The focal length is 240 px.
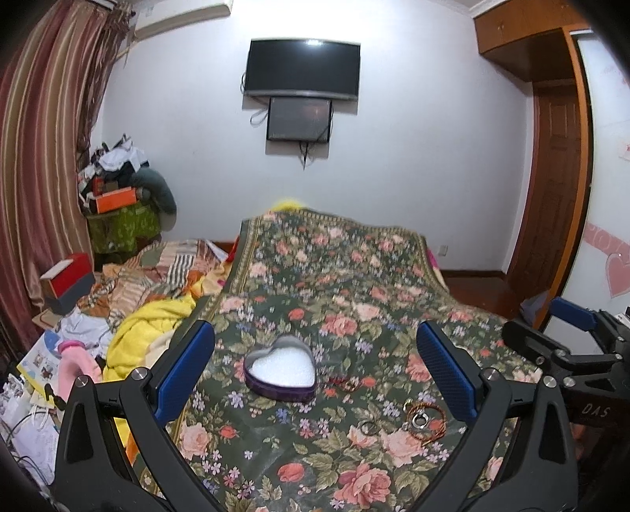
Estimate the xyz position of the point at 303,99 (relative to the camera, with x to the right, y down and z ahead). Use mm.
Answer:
(-75, -941, 1262)

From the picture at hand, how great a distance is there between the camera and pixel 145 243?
1.05 metres

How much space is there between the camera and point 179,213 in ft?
5.11

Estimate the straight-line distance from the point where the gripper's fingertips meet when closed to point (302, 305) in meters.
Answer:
0.31

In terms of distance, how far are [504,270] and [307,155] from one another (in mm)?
2105

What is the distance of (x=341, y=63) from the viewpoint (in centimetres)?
117.5

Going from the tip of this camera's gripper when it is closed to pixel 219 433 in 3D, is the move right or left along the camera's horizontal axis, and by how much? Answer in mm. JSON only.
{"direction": "left", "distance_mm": 112}

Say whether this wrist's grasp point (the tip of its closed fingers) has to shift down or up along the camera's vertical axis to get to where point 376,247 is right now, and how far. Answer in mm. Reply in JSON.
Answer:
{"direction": "up", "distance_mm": 56}

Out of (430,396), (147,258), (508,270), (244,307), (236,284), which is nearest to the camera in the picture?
(430,396)

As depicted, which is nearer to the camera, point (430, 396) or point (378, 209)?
point (430, 396)

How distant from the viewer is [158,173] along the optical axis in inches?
51.31

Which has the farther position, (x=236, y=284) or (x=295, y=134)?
(x=295, y=134)

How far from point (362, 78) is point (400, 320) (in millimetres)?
1548

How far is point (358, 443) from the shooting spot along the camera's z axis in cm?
21.5

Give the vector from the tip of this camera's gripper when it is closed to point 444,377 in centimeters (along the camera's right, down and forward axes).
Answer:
(5.3, 1.6, -5.1)

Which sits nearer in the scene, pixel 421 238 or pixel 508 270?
pixel 421 238

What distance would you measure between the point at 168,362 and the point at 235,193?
1.61 metres

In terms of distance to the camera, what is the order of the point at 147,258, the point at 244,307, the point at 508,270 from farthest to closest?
the point at 508,270
the point at 147,258
the point at 244,307

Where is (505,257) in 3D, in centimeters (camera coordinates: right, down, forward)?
(185.6, 3.5, 183.6)

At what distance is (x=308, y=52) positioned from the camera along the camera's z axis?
1.14 m

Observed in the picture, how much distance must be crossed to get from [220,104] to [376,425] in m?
1.75

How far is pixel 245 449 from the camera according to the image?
7.46 inches

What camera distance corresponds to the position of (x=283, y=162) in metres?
1.48

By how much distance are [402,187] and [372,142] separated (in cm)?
37.5

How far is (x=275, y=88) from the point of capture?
122.7 cm

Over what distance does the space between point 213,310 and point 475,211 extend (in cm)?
200.5

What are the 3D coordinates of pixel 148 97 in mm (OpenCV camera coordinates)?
(-1243, -1160, 1179)
